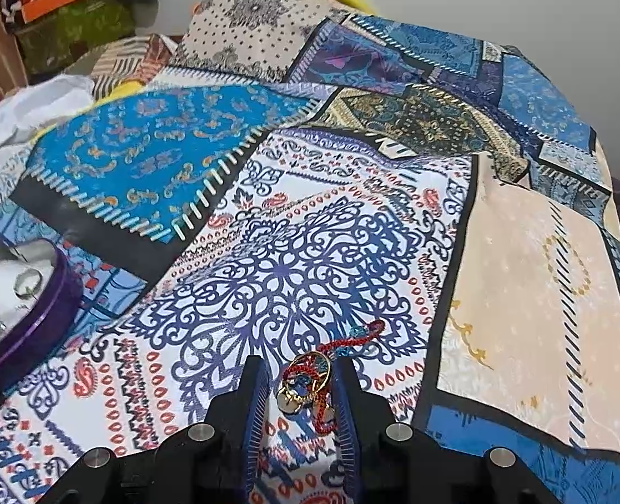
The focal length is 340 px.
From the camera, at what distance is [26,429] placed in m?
0.093

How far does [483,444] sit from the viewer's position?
0.111 meters

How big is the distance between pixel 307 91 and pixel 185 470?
40.7 cm

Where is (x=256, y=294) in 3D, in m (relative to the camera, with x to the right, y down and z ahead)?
(-0.023, 0.018, 0.143)

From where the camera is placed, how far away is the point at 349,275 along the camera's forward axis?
0.153 meters

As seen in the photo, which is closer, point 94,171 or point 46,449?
point 46,449

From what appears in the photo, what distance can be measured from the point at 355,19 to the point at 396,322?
0.610 metres

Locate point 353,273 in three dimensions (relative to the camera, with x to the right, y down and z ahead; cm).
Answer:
(2.0, 0.9, 15.4)

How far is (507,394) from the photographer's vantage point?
0.132 m

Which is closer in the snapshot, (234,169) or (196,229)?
(196,229)

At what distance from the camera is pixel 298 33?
48.8cm

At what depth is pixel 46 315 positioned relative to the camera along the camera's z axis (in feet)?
0.476

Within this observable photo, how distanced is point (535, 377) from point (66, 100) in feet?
3.340

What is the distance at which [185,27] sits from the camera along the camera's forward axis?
1.327 m

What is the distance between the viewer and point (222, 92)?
34.8 cm

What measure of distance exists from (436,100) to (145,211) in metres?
0.350

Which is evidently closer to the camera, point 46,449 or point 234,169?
point 46,449

